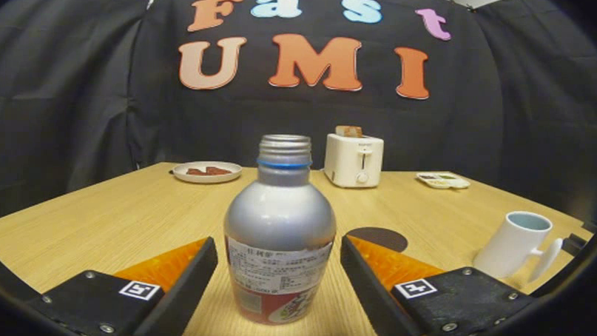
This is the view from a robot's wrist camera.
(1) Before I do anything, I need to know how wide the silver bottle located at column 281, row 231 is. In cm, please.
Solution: 6.4 centimeters
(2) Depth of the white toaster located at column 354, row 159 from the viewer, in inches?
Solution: 20.9 inches
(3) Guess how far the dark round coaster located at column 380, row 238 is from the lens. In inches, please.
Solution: 11.7 inches
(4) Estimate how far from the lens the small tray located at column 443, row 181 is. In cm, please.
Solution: 55.4 centimeters
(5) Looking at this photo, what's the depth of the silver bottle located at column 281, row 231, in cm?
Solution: 11.9 centimeters
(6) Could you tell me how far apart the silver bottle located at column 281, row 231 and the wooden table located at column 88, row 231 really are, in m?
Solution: 0.321 meters
